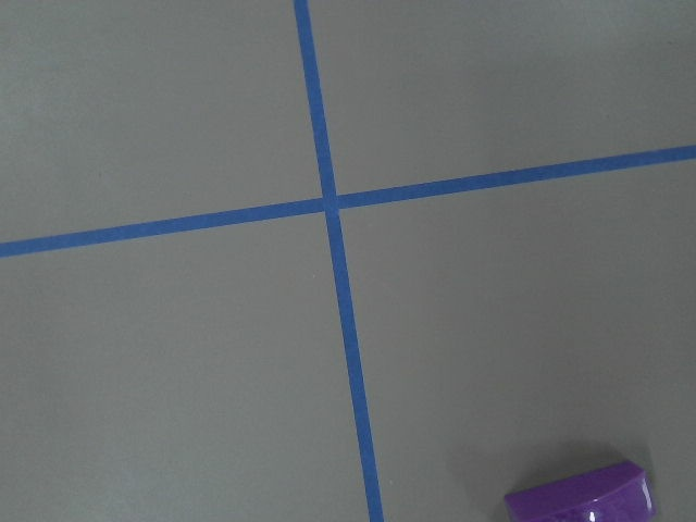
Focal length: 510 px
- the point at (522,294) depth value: 36 cm.
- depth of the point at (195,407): 36 cm.
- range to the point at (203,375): 36 cm.
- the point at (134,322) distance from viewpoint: 36 cm.
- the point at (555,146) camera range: 36 cm.
